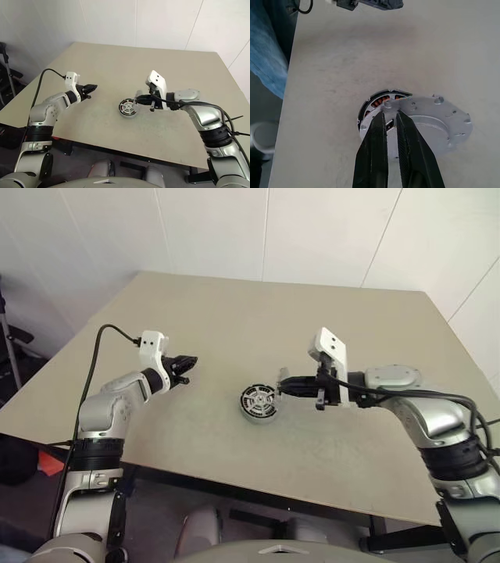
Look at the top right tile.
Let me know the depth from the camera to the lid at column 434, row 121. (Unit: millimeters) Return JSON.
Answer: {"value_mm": 106}
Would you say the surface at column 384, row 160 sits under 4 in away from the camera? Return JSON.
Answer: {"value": true}
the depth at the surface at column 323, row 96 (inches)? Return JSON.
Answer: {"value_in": 9.0}
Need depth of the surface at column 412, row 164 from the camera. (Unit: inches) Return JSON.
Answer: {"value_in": 2.4}
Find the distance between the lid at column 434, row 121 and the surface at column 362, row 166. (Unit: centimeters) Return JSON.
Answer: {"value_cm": 6.5}
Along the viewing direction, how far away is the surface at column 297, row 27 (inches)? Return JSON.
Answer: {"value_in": 12.8}
